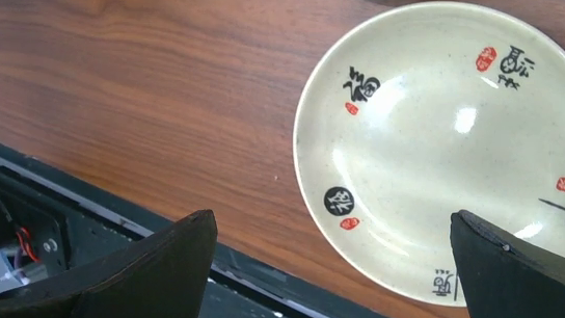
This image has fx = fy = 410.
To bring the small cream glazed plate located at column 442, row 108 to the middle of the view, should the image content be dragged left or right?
Left
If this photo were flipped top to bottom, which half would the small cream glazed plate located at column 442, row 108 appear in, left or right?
Right
